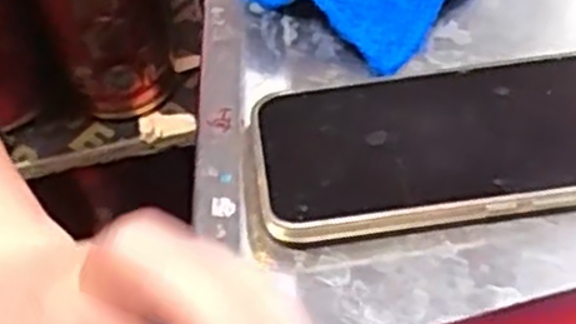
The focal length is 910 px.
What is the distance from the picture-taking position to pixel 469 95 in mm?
378

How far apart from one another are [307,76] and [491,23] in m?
0.090

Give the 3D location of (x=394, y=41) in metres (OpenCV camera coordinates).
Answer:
(0.048, -0.054, 0.416)

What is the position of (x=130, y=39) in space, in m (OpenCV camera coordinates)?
(-0.103, -0.080, 0.595)

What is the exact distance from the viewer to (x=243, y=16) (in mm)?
436

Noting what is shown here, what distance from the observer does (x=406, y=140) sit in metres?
0.362

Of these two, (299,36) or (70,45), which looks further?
(70,45)

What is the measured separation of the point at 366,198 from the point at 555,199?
69mm

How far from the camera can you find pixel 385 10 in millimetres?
432

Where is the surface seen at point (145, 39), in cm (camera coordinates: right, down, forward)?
(-9.5, -8.2, 60.6)

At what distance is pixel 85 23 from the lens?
22.10 inches

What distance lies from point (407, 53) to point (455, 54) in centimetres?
2.1

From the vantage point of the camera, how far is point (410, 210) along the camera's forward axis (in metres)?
0.339

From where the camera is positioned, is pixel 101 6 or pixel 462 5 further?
pixel 101 6

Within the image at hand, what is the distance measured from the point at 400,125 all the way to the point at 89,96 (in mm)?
329

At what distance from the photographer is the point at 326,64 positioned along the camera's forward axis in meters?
0.421

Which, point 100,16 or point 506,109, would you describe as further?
point 100,16

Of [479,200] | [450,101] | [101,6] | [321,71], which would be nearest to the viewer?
[479,200]

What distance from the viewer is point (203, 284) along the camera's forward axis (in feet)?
0.613

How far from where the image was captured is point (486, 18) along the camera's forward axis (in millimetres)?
429

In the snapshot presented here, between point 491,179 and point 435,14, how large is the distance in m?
0.111

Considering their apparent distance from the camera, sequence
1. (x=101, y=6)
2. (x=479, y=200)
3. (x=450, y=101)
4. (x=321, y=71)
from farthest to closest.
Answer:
(x=101, y=6) → (x=321, y=71) → (x=450, y=101) → (x=479, y=200)
